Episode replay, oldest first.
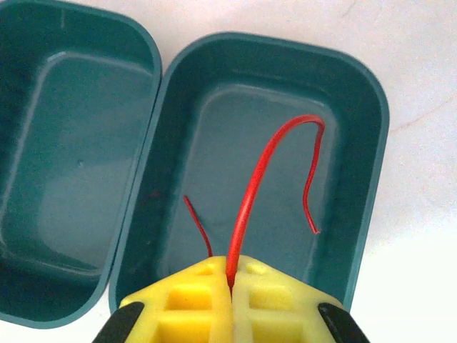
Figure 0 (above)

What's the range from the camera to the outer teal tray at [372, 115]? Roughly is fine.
Close to 201 mm.
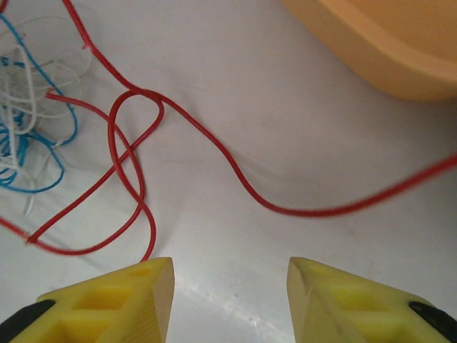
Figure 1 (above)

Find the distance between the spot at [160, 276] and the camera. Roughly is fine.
Approximately 79 mm.
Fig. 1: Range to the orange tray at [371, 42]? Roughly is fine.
Close to 86 mm.
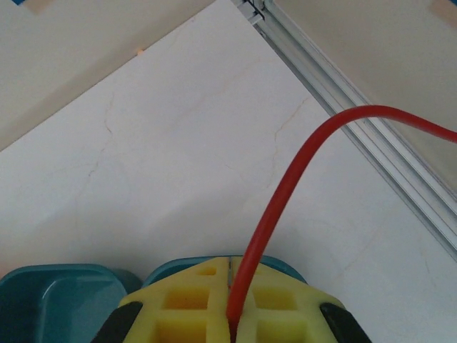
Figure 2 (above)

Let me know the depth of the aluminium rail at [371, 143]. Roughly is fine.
Somewhere near 325 mm.
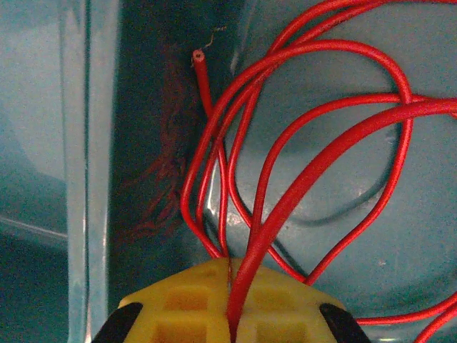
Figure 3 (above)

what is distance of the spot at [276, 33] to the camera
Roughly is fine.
I'd say 96 mm.
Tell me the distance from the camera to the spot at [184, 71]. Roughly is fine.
About 78 mm.
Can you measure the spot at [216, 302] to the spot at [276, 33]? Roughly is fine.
They're about 86 mm apart.
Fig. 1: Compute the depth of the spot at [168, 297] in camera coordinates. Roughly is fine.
87 mm from the camera.
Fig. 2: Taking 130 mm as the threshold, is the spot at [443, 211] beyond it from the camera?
Yes
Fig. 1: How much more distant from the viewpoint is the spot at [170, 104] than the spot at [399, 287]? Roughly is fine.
It's 36 mm deeper.
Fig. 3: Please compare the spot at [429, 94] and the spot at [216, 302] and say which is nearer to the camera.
The spot at [216, 302], I think.
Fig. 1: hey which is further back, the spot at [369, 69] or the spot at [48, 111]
The farther one is the spot at [48, 111].
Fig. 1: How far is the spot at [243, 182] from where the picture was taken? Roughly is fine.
162 mm or so.
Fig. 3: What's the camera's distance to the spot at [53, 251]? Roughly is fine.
It's about 155 mm away.
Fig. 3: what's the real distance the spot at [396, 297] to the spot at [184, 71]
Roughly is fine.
About 143 mm, straight-line.
